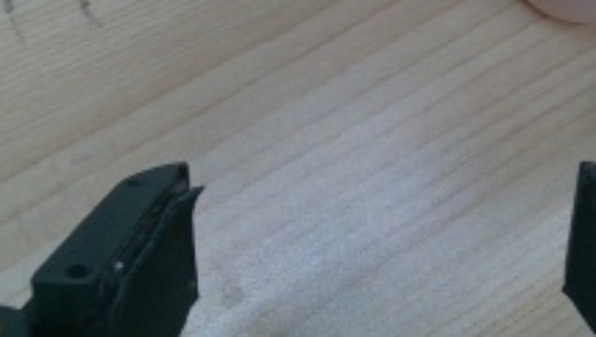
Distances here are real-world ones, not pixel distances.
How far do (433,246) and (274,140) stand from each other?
0.05m

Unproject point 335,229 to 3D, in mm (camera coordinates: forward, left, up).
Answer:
(156, -10, -16)

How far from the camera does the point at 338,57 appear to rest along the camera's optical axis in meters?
0.18

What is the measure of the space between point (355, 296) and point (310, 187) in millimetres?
31

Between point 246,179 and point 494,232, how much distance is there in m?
0.07

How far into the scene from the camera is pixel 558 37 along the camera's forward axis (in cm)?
17.5

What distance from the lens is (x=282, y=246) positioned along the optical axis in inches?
6.12

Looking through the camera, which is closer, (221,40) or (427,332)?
(427,332)

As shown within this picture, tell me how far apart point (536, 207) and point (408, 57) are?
0.183ft

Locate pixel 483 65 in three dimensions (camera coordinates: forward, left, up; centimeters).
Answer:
(17.3, -5.4, 3.0)

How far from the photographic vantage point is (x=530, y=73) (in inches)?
6.73

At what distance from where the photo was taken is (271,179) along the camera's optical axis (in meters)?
0.16

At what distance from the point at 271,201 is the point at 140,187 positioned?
7.0 cm

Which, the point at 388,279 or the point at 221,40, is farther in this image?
the point at 221,40

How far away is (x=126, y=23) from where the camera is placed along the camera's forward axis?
0.18 metres

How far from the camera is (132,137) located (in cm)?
16.9

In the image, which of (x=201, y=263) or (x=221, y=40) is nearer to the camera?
(x=201, y=263)

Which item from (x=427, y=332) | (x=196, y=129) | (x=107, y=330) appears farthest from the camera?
(x=196, y=129)

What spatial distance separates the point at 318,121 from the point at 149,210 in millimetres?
89

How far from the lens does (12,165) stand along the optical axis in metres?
0.17

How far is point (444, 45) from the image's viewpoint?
17.6cm

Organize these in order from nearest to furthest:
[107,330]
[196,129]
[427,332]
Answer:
[107,330], [427,332], [196,129]

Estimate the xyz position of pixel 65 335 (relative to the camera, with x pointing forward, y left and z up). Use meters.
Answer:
(0.069, 0.026, -0.019)
